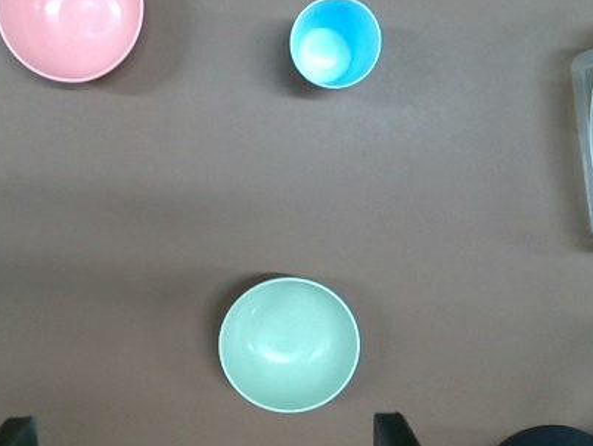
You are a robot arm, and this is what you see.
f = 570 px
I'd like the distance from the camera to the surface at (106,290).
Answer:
About 22.9 in.
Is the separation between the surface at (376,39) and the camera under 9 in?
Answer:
Nope.
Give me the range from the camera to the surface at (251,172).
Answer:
About 22.5 in.
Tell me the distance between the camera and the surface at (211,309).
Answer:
About 23.4 in.
